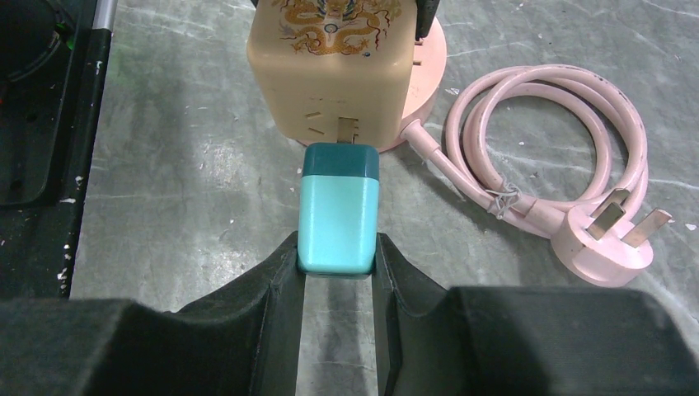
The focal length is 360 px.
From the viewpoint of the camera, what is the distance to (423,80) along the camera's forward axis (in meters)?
0.177

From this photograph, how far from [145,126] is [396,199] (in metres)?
0.152

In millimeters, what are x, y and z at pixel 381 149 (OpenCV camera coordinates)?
(14, -25, 192)

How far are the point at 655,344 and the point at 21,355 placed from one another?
5.6cm

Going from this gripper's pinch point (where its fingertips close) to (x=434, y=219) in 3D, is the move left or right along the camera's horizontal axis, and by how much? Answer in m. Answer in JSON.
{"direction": "right", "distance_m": 0.047}

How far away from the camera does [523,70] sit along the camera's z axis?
203 millimetres

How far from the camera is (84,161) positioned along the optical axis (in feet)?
0.654

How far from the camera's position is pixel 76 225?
188mm

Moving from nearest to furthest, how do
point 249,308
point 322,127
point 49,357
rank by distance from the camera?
point 49,357 < point 249,308 < point 322,127

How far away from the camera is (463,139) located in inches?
7.84

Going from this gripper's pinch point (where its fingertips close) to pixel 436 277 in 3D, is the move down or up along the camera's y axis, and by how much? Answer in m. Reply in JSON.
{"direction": "down", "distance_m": 0.022}

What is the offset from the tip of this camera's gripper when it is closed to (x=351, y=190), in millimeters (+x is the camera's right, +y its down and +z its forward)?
(4, -21, -30)

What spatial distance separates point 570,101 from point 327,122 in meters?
0.150

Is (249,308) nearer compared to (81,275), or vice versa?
(249,308)

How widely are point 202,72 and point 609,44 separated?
255mm

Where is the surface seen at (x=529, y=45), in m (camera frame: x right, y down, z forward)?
(0.109, -0.095, 0.223)

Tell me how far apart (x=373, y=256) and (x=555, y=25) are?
21.0cm

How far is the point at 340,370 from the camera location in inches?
6.55

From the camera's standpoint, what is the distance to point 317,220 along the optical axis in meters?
0.117

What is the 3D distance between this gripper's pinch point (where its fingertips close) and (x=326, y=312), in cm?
4.6

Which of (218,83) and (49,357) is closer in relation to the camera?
(49,357)

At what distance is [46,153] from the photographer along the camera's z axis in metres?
0.192

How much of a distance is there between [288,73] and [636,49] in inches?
9.04

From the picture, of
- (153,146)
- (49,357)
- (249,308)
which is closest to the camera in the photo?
(49,357)

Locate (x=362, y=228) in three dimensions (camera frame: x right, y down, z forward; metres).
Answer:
(0.002, 0.010, 0.117)

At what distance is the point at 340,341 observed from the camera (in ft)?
0.559

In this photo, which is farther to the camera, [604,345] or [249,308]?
[249,308]
